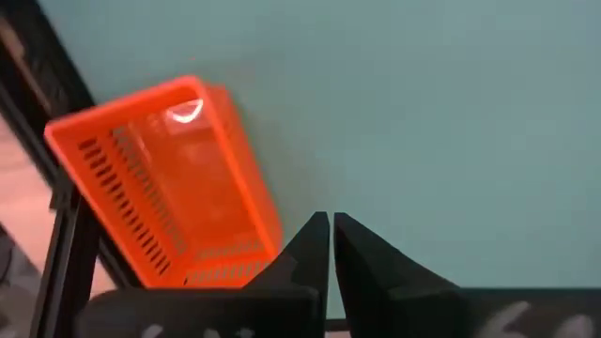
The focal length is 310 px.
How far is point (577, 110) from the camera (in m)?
0.191
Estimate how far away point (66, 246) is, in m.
0.232
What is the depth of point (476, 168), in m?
0.219
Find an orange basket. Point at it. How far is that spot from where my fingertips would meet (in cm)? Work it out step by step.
Where the fingertips would meet: at (331, 225), depth ~ 11.0 cm
Orange basket: at (153, 151), depth ~ 24.9 cm
Forward = object depth - fingertip depth = 24.9 - 11.0 = 13.9 cm
Right of the fingertips ~ -13.3 cm
Down from the fingertips ~ -3.6 cm
Straight-line distance = sqrt(forward**2 + right**2 + down**2) = sqrt(13.9**2 + (-13.3)**2 + (-3.6)**2) = 19.6 cm
